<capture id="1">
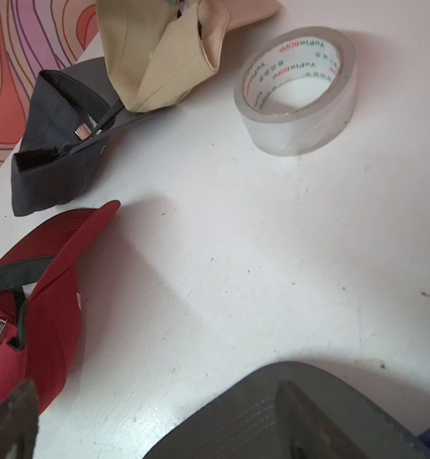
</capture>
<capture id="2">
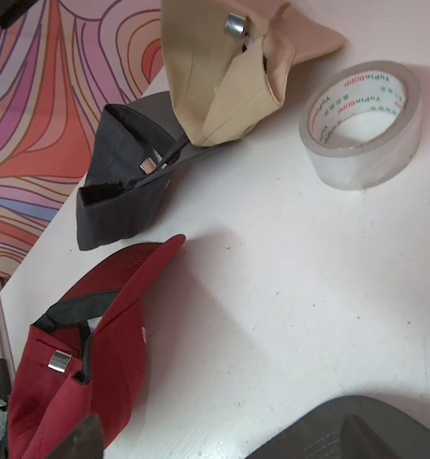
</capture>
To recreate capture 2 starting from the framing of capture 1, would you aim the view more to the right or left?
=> left
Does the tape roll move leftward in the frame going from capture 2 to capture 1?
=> yes
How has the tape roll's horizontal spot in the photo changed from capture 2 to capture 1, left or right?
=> left
